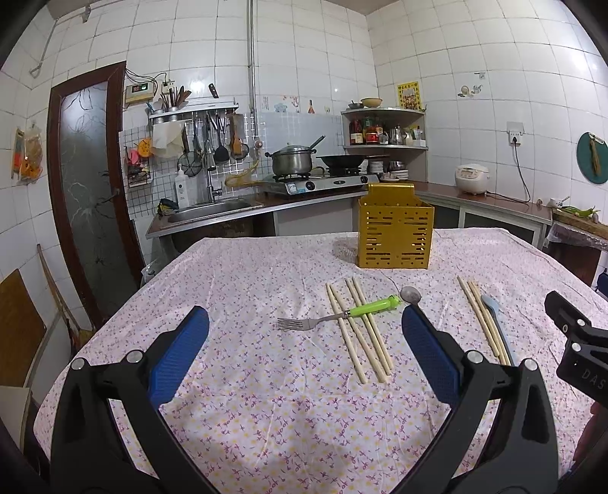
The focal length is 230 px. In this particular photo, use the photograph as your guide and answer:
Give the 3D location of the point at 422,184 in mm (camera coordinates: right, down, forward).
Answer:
(971, -477, 1703)

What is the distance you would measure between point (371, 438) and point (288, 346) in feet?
0.521

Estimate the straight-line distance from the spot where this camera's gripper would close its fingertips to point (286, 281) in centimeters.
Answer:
31.0

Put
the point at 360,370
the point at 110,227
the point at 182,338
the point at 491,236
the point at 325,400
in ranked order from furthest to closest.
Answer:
the point at 110,227, the point at 491,236, the point at 360,370, the point at 325,400, the point at 182,338

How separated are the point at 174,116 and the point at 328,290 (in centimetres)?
142.5

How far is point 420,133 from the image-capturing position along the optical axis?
1.702 metres

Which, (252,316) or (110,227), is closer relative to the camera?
(252,316)

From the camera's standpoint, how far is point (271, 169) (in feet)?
5.473

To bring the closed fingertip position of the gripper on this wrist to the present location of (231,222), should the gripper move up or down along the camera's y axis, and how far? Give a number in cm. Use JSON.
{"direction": "up", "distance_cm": 13.5}

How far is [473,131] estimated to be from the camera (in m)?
1.320

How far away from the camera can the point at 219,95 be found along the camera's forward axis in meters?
1.316

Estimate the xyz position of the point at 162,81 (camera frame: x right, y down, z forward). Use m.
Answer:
(-0.934, -1.060, 1.058)

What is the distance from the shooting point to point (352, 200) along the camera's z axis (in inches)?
57.90

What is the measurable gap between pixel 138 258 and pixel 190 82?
4.148ft

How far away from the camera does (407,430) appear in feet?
0.487

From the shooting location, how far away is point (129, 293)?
1.338 m

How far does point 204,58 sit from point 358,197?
148.4 centimetres

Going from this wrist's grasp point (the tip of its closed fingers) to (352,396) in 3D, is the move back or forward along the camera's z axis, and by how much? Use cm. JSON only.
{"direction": "forward", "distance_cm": 6.9}

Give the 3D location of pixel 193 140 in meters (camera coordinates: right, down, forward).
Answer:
(-0.721, -0.663, 1.307)

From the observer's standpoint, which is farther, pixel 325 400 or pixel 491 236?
pixel 491 236

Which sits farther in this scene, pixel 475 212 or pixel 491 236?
pixel 475 212

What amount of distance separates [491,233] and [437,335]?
76.1cm

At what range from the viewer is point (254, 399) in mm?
199

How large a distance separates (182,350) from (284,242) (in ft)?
1.845

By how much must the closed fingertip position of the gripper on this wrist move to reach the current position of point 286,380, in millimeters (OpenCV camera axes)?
(-19, 116, 94)

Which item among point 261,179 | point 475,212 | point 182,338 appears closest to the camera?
point 182,338

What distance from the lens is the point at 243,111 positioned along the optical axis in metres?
1.432
